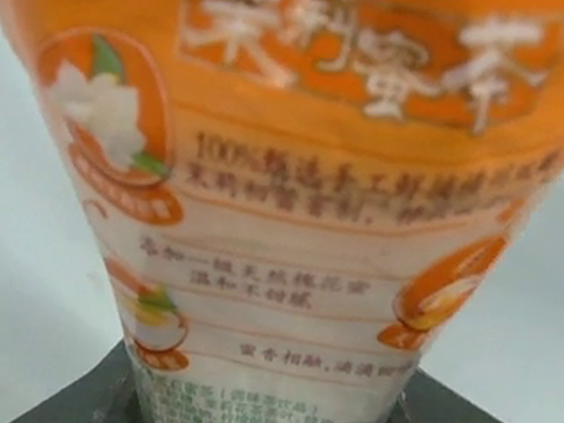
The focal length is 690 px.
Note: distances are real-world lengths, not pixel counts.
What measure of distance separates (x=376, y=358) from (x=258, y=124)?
0.118 ft

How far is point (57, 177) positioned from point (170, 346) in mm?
246

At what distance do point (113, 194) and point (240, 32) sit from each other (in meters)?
0.020

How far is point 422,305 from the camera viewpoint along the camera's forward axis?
68 mm

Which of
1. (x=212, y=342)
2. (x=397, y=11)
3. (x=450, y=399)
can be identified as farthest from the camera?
(x=450, y=399)

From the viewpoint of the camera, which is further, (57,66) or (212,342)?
(212,342)

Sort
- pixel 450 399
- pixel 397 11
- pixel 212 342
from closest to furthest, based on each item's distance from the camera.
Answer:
pixel 397 11 → pixel 212 342 → pixel 450 399

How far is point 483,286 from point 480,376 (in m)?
0.039

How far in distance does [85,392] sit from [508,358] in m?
0.223

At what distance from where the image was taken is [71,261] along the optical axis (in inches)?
11.38

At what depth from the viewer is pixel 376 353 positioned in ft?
0.247

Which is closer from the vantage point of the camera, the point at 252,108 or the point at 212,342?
the point at 252,108

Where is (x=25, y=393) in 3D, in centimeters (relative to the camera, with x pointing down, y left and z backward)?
(7.2, 10.1, -26.5)

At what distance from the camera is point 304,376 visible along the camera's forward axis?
77mm

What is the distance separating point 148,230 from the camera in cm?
6.2

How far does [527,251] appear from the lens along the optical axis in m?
0.302

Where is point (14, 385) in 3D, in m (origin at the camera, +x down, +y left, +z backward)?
(0.069, 0.106, -0.266)

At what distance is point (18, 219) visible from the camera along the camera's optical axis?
11.66 inches

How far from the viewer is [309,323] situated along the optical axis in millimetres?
69

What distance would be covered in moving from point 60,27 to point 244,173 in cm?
1.7

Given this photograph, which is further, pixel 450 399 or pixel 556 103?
pixel 450 399

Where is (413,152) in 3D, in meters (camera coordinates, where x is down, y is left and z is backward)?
(-0.004, -0.010, -0.052)

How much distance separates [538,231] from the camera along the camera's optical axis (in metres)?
0.307
